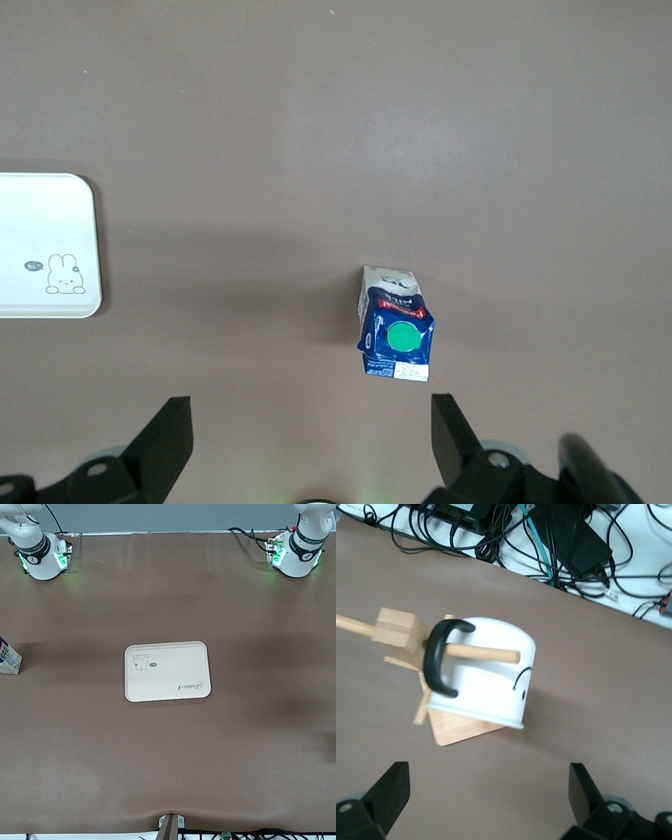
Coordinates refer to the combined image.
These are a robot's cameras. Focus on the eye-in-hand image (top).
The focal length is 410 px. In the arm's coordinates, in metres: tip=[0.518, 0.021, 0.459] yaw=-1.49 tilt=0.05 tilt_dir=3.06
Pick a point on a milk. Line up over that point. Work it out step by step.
Milk: pixel (395, 335)
Where the gripper would land: (330, 243)
Error right in the image ≈ 0.070 m
Error up in the image ≈ -0.072 m
Image right, in the arm's axes = (cos(yaw), sin(yaw)) = (cos(-1.49), sin(-1.49)) = (0.081, -0.997)
Image up, in the arm's axes = (-sin(yaw), cos(yaw)) = (0.997, 0.081)
Move = error right · image right + error up · image up = 0.070 · (0.081, -0.997) + (-0.072) · (0.997, 0.081) = (-0.066, -0.076) m
Goal = tip + move = (0.518, 0.021) + (-0.066, -0.076) = (0.452, -0.055) m
Distance to move = √((-0.066)² + (-0.076)²) = 0.101 m
Lined up to begin with (within 0.02 m)? 0.101 ≥ 0.02, so no
